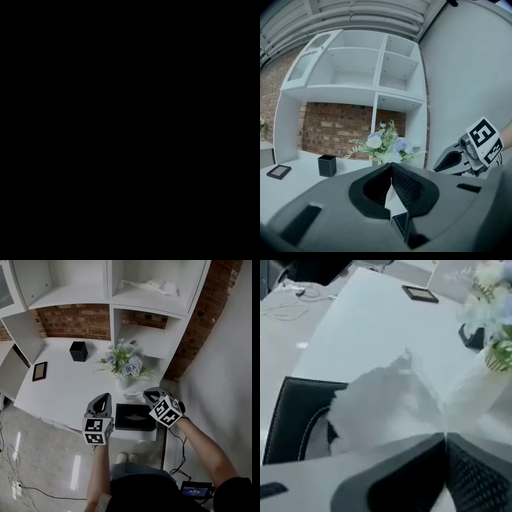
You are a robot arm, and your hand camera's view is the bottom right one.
Input: Need the farther of the spot at pixel x=304, y=304 and the box at x=304, y=417 from the camera.
Output: The spot at pixel x=304, y=304
Input: Does the spot at pixel x=291, y=363 lie farther from the camera than the spot at pixel x=493, y=363?
Output: Yes
Input: What distance separates the spot at pixel x=391, y=298 from the spot at pixel x=335, y=373?
Output: Around 40.8 cm
Input: dist the box at x=304, y=417 to the spot at pixel x=422, y=272?
Output: Around 134.1 cm
Input: Could you estimate how far the spot at pixel x=422, y=272 is from the camera?
Output: Around 115.9 cm
Input: When you look at this picture and think about how far things are from the camera, which would you say is nearer, the spot at pixel x=489, y=289 or the spot at pixel x=391, y=298?
Output: The spot at pixel x=489, y=289
Input: Estimate how far from the lens the spot at pixel x=335, y=373 is.
Output: Around 36.7 cm
Input: Give the 3D distance separating the spot at pixel x=489, y=289 and the spot at pixel x=291, y=363.
Output: Around 121.1 cm
